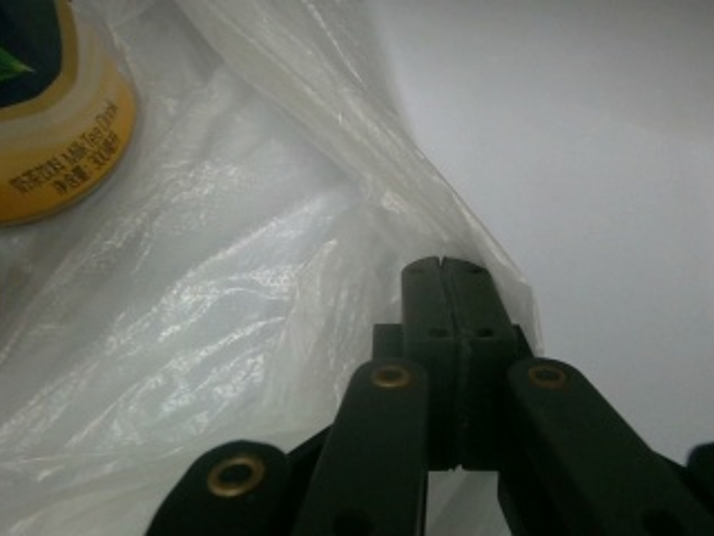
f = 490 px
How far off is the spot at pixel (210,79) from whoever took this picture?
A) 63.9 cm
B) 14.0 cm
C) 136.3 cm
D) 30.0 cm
B)
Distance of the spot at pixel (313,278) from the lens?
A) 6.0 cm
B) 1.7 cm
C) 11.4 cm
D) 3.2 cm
C)
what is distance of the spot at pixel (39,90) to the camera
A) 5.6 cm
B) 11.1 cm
B)
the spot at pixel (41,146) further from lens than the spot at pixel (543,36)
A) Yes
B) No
B)
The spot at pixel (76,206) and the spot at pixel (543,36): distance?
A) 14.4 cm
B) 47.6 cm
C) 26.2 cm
A)
